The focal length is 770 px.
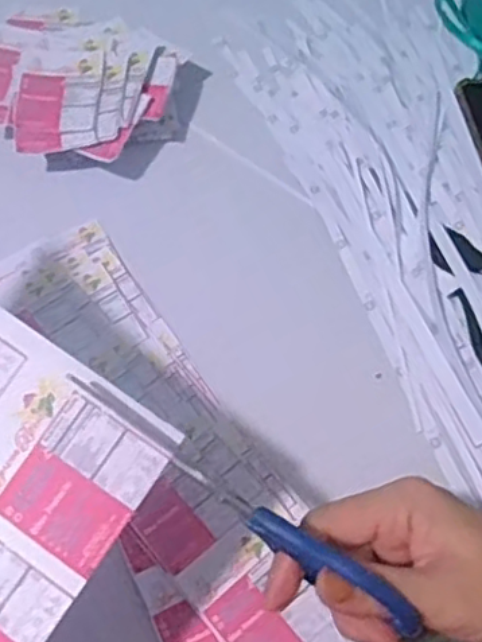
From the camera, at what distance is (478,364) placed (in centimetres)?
50.0

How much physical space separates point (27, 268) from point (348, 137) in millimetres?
256

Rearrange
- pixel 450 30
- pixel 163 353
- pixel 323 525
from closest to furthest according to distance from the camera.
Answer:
1. pixel 323 525
2. pixel 163 353
3. pixel 450 30

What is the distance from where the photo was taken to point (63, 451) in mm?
317

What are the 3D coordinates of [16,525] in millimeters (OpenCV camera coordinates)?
(-91, 83, 310)

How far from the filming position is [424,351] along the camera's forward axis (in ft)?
1.65

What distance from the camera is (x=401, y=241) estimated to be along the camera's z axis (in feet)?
1.76

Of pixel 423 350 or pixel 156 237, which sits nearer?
pixel 423 350

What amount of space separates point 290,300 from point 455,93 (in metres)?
0.21

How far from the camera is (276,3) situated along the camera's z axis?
653 mm

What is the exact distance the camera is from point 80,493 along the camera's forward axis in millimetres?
314

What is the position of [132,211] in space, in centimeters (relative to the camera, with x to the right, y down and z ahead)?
(-8.0, -8.1, 56.3)

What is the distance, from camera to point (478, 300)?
513mm

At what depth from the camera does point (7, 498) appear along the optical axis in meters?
0.31

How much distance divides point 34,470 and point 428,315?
0.29 m

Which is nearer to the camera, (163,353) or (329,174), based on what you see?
(163,353)

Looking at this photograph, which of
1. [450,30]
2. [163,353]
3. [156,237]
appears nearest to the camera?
[163,353]

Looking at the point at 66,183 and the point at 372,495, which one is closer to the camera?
the point at 372,495

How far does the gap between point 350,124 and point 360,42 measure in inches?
3.54

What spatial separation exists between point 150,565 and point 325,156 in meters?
0.32

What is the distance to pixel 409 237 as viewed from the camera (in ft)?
1.76

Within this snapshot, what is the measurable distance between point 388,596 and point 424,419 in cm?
20.2

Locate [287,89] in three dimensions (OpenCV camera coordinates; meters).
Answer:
(0.036, -0.184, 0.607)
